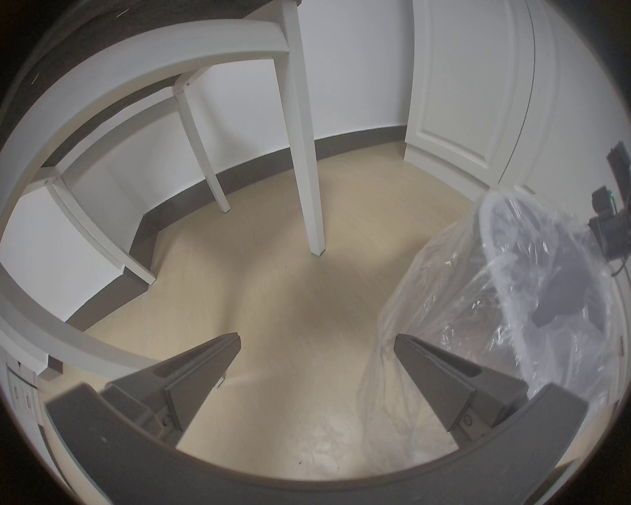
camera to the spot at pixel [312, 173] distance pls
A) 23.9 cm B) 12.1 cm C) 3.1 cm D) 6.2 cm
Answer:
A
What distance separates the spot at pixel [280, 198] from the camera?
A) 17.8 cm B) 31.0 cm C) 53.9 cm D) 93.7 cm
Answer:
C
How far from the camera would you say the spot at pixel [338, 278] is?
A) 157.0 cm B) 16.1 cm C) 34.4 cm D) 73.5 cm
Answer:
C
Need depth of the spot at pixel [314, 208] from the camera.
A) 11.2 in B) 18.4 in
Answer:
A
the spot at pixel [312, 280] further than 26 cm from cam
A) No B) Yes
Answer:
B
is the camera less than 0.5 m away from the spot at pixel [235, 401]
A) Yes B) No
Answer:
A
